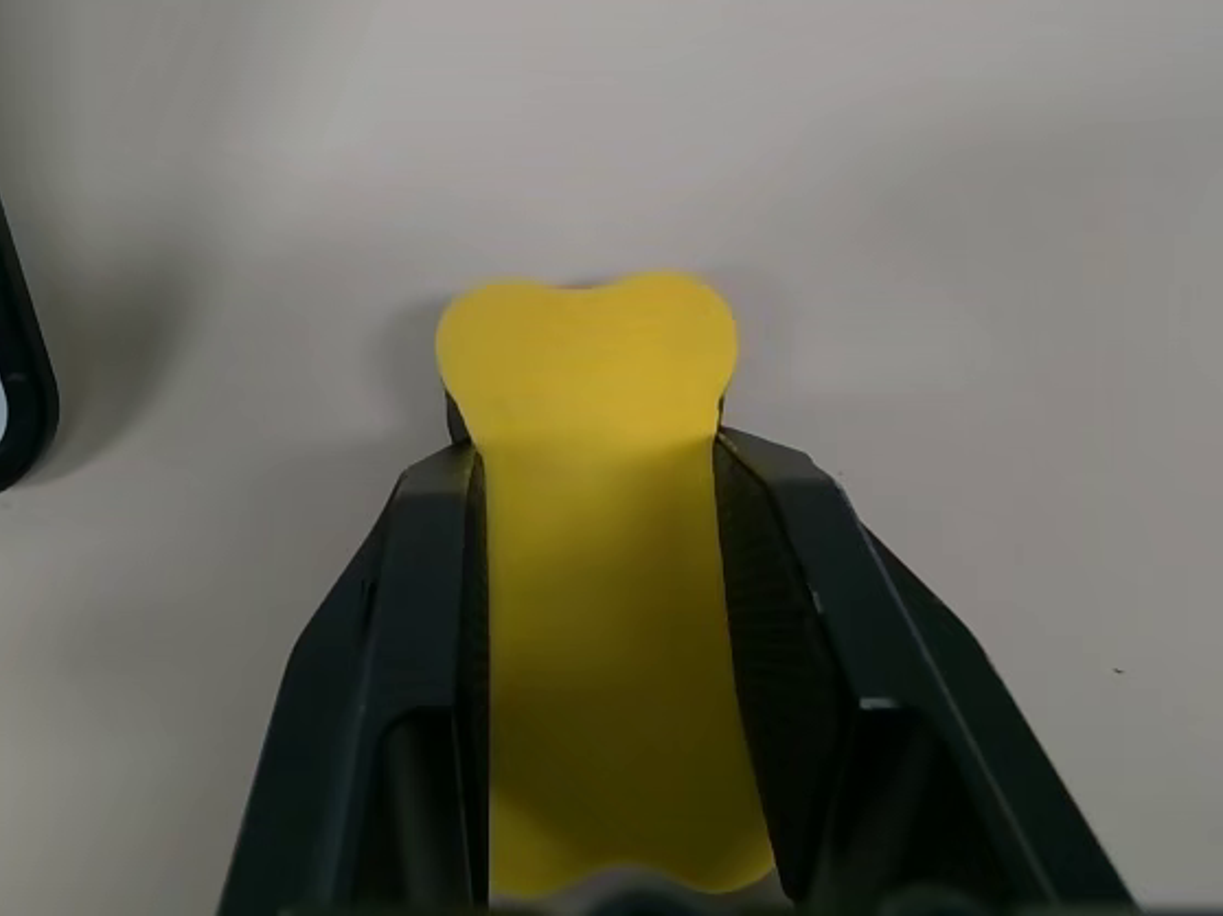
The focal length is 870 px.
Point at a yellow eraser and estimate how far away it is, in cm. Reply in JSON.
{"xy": [590, 524], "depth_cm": 9.1}
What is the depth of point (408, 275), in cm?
12.4
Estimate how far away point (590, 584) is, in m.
0.090
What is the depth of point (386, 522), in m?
0.074
